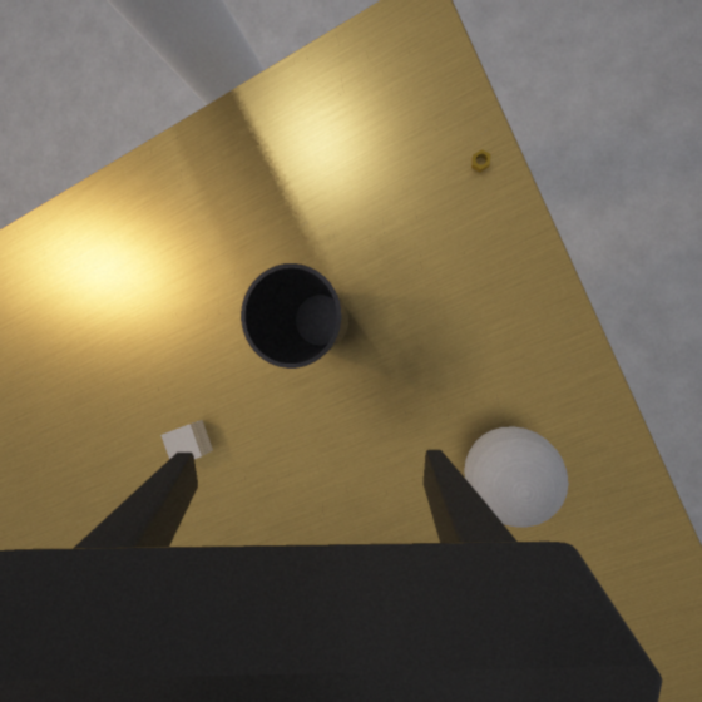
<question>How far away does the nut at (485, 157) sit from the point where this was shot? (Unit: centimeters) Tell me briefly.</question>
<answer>Approximately 30.5 centimetres.</answer>
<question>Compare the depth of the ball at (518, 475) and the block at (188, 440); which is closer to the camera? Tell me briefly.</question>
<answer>The ball is nearer.</answer>
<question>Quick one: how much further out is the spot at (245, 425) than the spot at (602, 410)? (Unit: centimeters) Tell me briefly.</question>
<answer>About 5.1 centimetres further away.</answer>
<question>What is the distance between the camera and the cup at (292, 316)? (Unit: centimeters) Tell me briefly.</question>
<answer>Somewhere near 33.0 centimetres.</answer>
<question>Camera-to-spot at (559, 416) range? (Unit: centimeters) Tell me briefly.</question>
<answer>Around 30.7 centimetres.</answer>
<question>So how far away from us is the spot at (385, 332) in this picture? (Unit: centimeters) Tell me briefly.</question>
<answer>About 32.8 centimetres.</answer>
